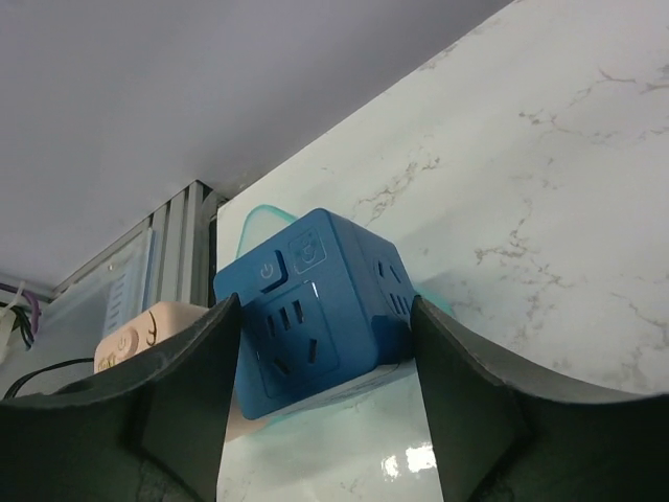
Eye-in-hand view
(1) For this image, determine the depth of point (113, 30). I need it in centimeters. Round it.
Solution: 30 cm
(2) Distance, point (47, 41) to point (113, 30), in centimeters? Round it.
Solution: 5 cm
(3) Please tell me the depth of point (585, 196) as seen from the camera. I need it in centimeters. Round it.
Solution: 19 cm
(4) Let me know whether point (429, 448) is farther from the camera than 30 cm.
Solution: no
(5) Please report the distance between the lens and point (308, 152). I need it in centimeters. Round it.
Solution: 33 cm
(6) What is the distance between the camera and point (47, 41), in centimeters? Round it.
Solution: 30 cm
